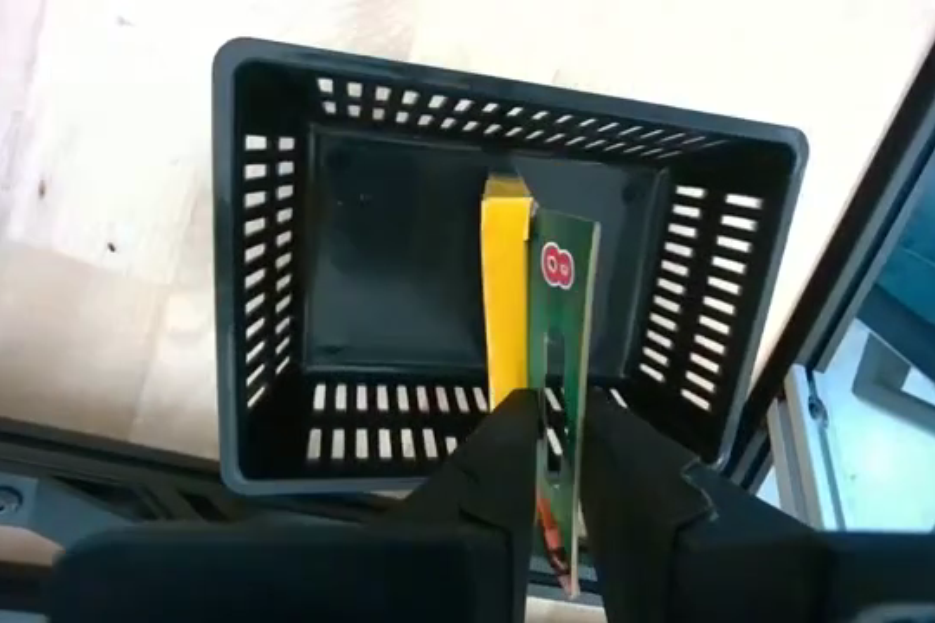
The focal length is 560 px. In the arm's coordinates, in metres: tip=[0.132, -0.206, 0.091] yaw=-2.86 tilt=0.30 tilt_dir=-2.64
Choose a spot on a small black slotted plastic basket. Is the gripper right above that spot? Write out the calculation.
Small black slotted plastic basket: at (270, 329)
Going straight down, the gripper lands at: (451, 297)
Gap right in the image ~ -0.058 m
Gap up in the image ~ 0.001 m
Image right, in the arm's axes = (cos(yaw), sin(yaw)) = (cos(-2.86), sin(-2.86)) = (-0.961, -0.278)
Image up, in the arm's axes = (-sin(yaw), cos(yaw)) = (0.278, -0.961)
Move = gap right * image right + gap up * image up = -0.058 * (-0.961, -0.278) + 0.001 * (0.278, -0.961) = (0.056, 0.015) m
Target = tip + move = (0.132, -0.206) + (0.056, 0.015) = (0.188, -0.191) m
Distance to move = sqrt(0.056**2 + 0.015**2) = 0.058 m
Lined up (within 0.02 m)? 0.058 >= 0.02, so no
